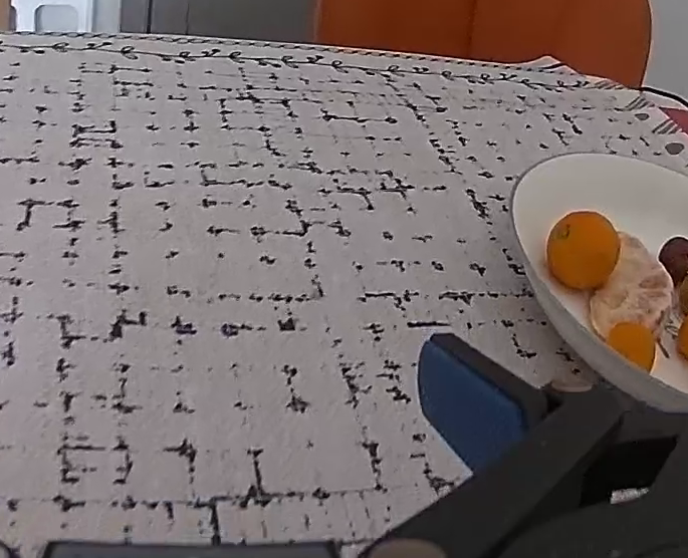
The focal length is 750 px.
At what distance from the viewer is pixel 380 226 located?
376mm

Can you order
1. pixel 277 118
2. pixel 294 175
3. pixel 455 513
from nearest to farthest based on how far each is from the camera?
pixel 455 513 → pixel 294 175 → pixel 277 118

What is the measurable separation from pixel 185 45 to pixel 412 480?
0.367 meters

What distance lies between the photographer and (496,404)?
113 millimetres

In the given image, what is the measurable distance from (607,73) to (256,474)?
0.790 m

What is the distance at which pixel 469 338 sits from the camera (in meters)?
0.330

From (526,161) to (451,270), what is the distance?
142mm

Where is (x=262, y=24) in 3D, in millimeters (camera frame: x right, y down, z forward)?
(-187, -612, 1724)

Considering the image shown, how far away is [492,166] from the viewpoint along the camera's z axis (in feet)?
1.487

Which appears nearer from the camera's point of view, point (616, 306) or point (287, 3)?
point (616, 306)

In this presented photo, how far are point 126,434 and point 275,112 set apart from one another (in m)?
0.254

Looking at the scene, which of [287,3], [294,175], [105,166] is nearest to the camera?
[105,166]

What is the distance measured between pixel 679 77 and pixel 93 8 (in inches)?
49.92

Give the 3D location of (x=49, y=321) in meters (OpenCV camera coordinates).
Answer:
(-0.113, 0.019, 0.274)

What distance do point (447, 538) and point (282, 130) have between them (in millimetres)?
382

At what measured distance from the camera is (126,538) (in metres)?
0.220

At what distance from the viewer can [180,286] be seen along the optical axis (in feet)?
1.013

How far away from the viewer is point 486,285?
1.193 ft

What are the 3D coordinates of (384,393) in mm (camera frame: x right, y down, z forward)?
(17, 46, 295)

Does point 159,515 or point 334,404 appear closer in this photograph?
point 159,515

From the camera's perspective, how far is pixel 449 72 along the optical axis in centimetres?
56.6

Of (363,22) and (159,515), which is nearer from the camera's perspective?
(159,515)

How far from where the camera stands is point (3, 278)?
283 millimetres
